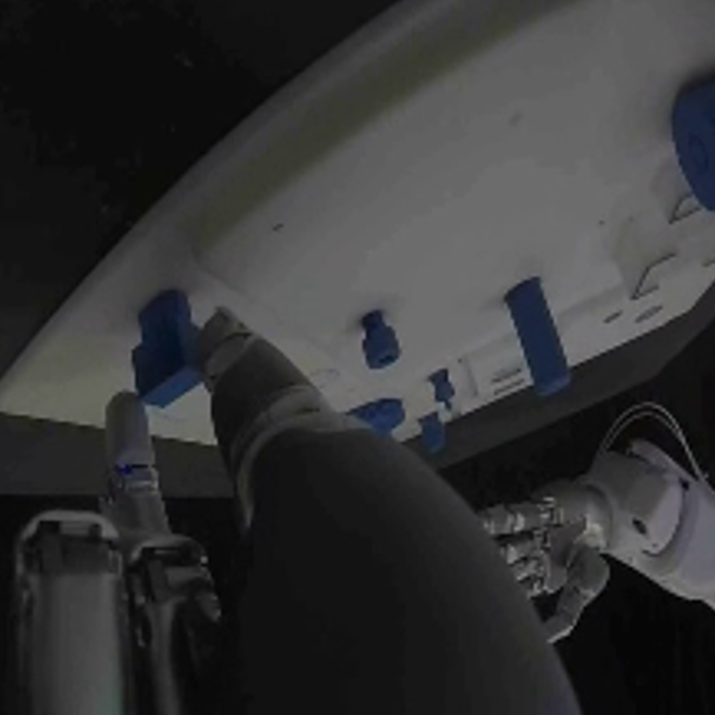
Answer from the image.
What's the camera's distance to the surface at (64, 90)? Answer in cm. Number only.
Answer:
7.7
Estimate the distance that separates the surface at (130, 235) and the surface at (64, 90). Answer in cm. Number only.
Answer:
4.4
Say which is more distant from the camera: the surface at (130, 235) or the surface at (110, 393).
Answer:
surface at (110, 393)
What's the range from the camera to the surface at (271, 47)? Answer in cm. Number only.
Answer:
9.6
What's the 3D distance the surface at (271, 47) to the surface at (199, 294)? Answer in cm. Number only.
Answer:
7.1
